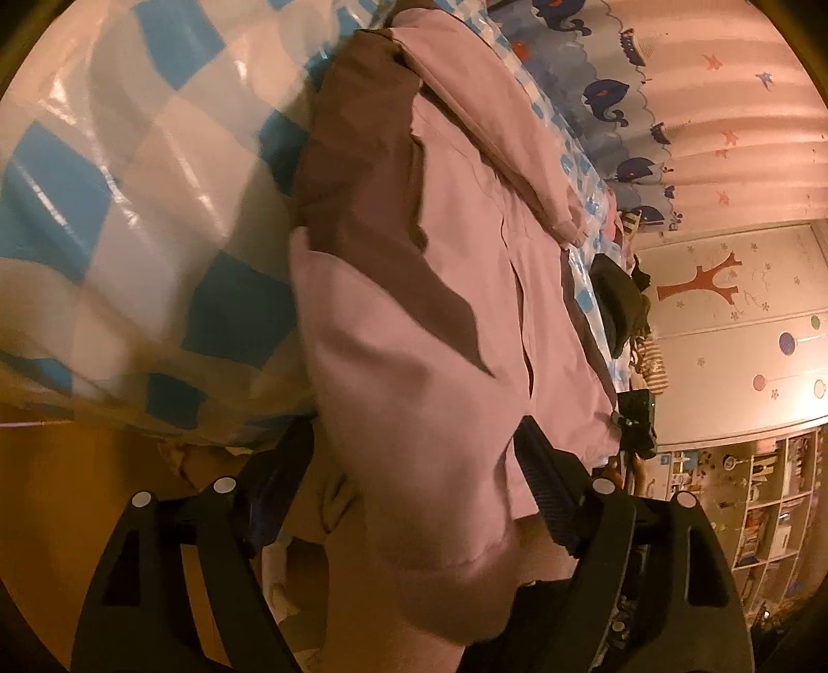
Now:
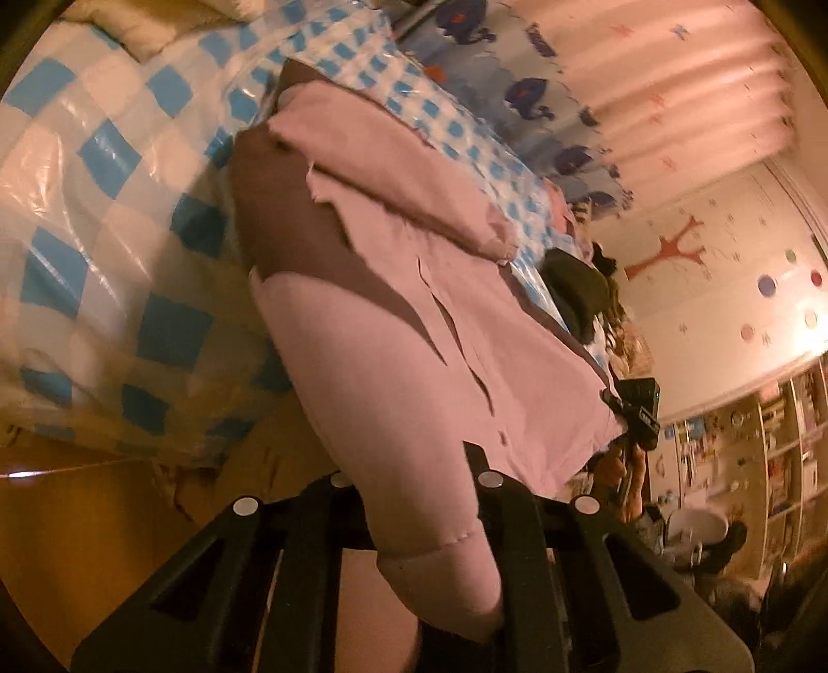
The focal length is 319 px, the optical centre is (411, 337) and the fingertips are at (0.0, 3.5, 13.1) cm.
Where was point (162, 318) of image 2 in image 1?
[232, 292]
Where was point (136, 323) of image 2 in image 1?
[189, 298]
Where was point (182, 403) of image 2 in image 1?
[236, 402]
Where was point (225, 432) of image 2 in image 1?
[268, 424]
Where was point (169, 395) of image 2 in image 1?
[219, 392]
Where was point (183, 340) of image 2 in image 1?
[257, 325]
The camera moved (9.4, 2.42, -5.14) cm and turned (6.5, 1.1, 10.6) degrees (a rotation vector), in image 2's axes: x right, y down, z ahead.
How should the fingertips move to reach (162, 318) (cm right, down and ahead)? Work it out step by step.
Match in image 1: (232, 292)
Lens distortion: too large to triangulate
Depth by eye: about 17.9 cm
Right of the camera: about -18.0 cm
Down from the camera: about -1.4 cm
Offset = (right, down, depth) - fingertips = (-18.0, -1.4, 17.9) - (0.0, 3.5, 13.1) = (-18.0, -4.9, 4.8) cm
Would closing now pinch that exact spot? no
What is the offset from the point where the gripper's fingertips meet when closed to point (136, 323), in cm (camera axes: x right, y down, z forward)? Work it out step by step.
Match in image 1: (189, 298)
Lens distortion: too large to triangulate
Depth by eye: about 16.1 cm
Right of the camera: about -19.2 cm
Down from the camera: about -1.0 cm
Offset = (right, down, depth) - fingertips = (-19.2, -1.0, 16.1) - (0.0, 3.5, 13.1) = (-19.2, -4.5, 3.0) cm
Would closing now pinch that exact spot? no
